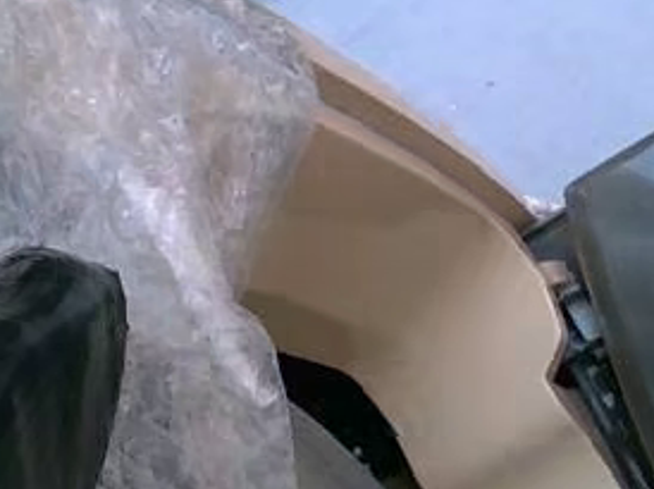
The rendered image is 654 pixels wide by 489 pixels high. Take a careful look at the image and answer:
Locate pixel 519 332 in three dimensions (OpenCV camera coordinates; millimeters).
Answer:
(81, 37, 401)

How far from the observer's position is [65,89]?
0.144 meters

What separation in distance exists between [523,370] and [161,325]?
293 millimetres

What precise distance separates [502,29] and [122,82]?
1.594 ft

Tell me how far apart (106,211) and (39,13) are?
3.4 centimetres

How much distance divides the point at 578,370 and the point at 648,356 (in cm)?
3.1

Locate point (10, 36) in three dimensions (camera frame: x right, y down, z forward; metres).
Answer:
(-0.045, -0.030, 0.140)

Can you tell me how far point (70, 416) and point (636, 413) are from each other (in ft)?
1.127

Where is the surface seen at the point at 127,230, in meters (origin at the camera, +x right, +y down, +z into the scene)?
(-0.029, -0.002, 0.140)

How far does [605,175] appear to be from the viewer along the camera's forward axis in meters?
0.414

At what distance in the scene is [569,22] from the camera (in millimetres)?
589

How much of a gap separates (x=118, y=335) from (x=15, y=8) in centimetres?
6.8

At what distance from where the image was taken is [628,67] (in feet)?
1.864

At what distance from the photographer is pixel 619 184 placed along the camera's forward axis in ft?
1.342

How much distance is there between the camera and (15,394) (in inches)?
2.89

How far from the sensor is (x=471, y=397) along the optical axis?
41.8 centimetres

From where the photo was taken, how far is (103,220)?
0.139 metres

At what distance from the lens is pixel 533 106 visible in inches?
23.23
